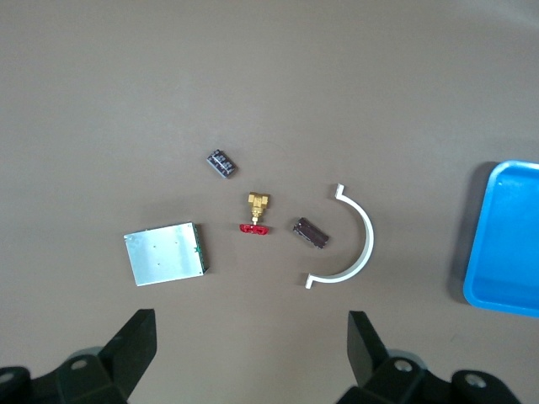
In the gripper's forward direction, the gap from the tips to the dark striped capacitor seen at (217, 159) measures 17 in.
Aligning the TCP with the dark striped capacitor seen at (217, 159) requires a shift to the left.
